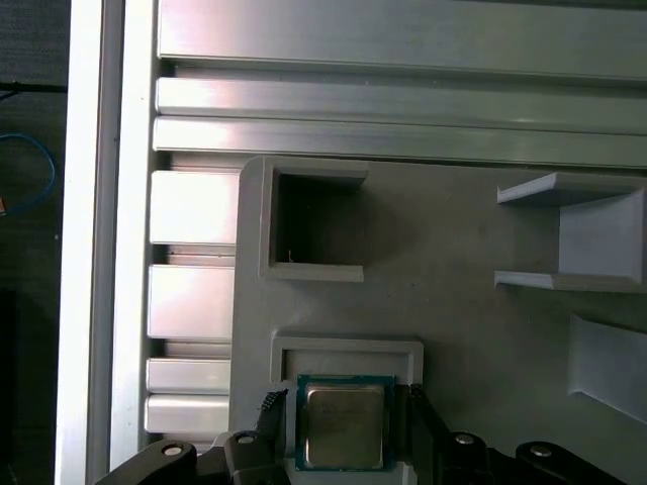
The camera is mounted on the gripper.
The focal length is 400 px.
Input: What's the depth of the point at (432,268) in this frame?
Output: about 0.166m
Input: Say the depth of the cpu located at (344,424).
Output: about 0.149m
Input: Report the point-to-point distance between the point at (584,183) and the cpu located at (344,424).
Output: about 0.119m
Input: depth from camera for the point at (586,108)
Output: about 0.176m
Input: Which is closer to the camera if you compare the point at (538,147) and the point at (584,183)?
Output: the point at (584,183)
